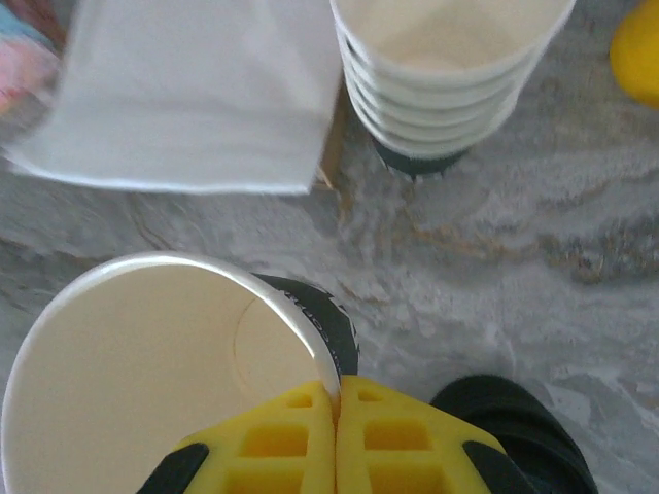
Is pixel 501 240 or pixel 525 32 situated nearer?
pixel 525 32

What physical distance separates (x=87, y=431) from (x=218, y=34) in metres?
0.30

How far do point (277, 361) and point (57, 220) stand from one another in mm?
303

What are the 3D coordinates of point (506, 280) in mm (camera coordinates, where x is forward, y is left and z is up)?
(295, -129, -24)

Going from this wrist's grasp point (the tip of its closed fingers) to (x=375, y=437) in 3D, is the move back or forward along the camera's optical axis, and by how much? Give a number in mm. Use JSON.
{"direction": "back", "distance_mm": 22}

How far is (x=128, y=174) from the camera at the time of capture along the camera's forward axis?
25.3cm

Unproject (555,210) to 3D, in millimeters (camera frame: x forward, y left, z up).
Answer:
(295, -166, 27)

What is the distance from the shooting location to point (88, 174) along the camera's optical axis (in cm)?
25.4

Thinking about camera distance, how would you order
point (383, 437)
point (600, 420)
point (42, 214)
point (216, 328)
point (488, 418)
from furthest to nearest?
point (42, 214) → point (600, 420) → point (488, 418) → point (216, 328) → point (383, 437)

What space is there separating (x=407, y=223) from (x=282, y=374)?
0.600 ft

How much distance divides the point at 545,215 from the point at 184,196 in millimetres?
286

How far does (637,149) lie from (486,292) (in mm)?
152

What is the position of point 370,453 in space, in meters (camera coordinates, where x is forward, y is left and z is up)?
(0.061, -0.006, -0.031)

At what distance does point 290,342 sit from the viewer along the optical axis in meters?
0.16

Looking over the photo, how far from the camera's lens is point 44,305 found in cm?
34.7

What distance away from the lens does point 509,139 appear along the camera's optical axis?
306 millimetres

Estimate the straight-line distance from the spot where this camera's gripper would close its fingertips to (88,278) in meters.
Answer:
0.07

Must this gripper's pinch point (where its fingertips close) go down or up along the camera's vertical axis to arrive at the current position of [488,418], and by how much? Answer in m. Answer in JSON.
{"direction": "down", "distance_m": 0.063}

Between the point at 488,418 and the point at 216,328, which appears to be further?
the point at 488,418

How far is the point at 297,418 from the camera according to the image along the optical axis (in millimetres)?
72

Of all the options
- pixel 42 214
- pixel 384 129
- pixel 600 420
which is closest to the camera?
pixel 384 129

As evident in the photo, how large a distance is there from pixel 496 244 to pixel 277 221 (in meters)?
0.17

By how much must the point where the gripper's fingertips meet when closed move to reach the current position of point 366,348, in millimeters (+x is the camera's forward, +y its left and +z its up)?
(210, -25, -41)

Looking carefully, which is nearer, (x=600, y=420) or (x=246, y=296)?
(x=246, y=296)

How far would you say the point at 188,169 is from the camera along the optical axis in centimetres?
25.3

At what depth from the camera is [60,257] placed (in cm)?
34.9

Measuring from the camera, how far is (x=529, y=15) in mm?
134
